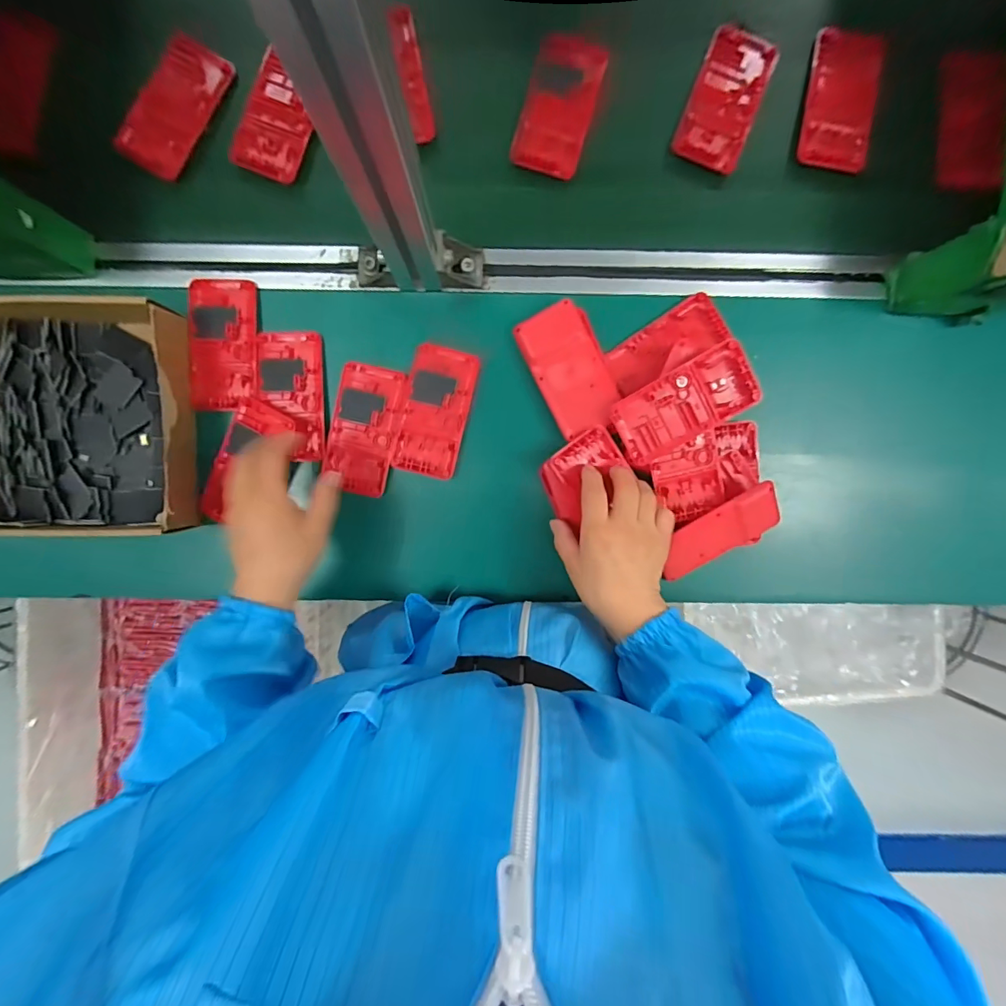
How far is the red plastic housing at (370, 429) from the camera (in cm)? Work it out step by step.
Edges: (376, 366), (350, 493)
Real size ≈ 12.2 cm
Size in pixels = √((376 − 350)² + (493 − 366)²) = 130 px
Focal length ≈ 460 px
Distance = focal length × real size ÷ size in pixels = 460 × 12.2 ÷ 130 = 43.2 cm
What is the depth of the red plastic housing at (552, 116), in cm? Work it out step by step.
Edges: (580, 36), (540, 173)
Real size ≈ 13.1 cm
Size in pixels = √((580 − 540)² + (173 − 36)²) = 143 px
Distance = focal length × real size ÷ size in pixels = 460 × 13.1 ÷ 143 = 42.1 cm
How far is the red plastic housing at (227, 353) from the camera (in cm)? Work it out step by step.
Edges: (222, 279), (222, 411)
Real size ≈ 12.2 cm
Size in pixels = 411 − 279 = 132 px
Distance = focal length × real size ÷ size in pixels = 460 × 12.2 ÷ 132 = 42.5 cm
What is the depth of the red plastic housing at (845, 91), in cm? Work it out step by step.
Edges: (851, 31), (826, 170)
Real size ≈ 13.3 cm
Size in pixels = √((851 − 826)² + (170 − 31)²) = 141 px
Distance = focal length × real size ÷ size in pixels = 460 × 13.3 ÷ 141 = 43.4 cm
